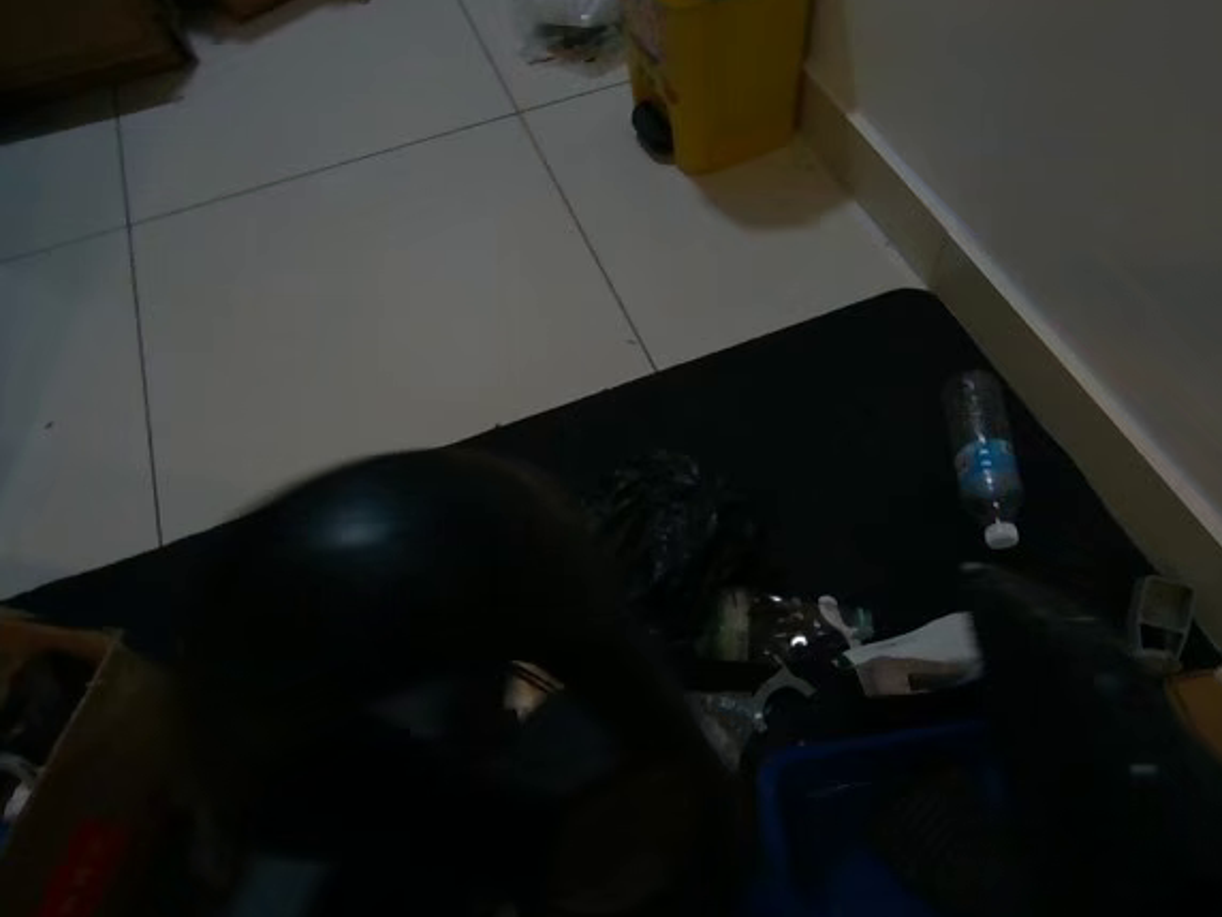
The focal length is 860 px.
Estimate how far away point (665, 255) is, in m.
1.059
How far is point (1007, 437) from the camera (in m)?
0.831
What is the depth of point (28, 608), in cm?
82.3
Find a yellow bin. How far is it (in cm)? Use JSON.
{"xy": [714, 60], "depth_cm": 100.2}
